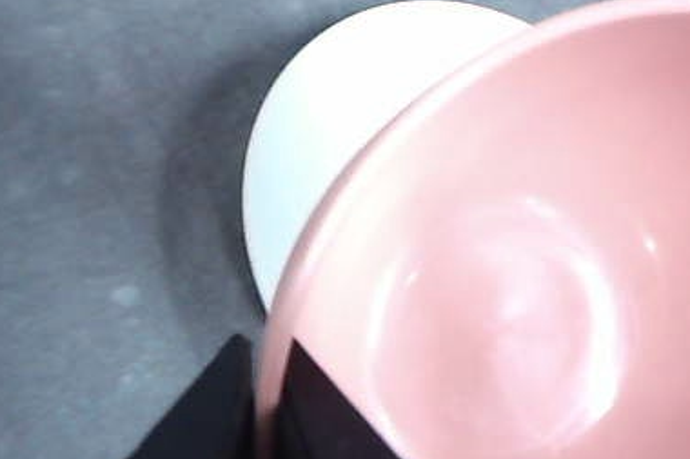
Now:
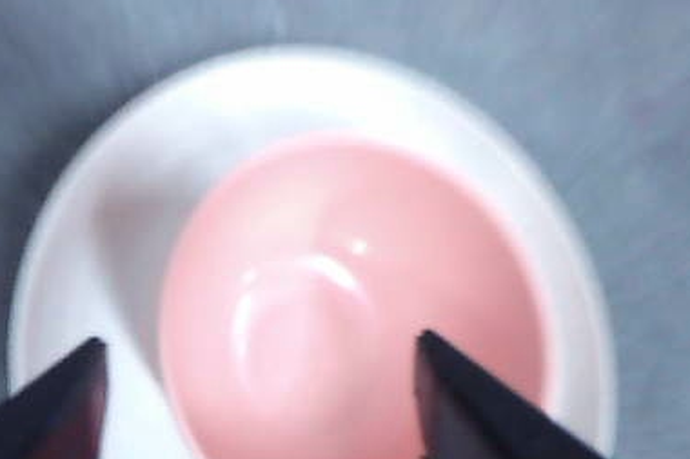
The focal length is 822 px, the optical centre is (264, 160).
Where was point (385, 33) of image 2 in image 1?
[516, 4]
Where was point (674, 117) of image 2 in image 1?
out of view
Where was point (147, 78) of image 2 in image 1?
[333, 15]
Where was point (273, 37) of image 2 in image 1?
out of view
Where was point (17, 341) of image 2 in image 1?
[249, 182]
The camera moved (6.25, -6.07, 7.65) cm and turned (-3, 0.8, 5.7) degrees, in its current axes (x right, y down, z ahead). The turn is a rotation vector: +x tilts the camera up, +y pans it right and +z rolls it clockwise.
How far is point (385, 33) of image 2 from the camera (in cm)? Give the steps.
In image 1: (516, 4)
Lens distortion: small
With the camera's turn undone = (516, 4) rotated by (3, -0.8, -5.7) degrees = (488, -64)
Disparity in x = 488 − 385 = 103 px
Pixels from centre = 488 − 264 = 224 px
Depth = (focal length × move right − pixels from centre × move ahead) ÷ disparity = (822 × 6.25 − 224 × 7.65) ÷ 103 = (5137.5 − 1713.6) ÷ 103 = 3423.9 ÷ 103 = 33.2 cm
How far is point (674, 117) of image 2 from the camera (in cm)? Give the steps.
In image 1: out of view, so can't triangulate
Depth by eye ≈ 36.6 cm
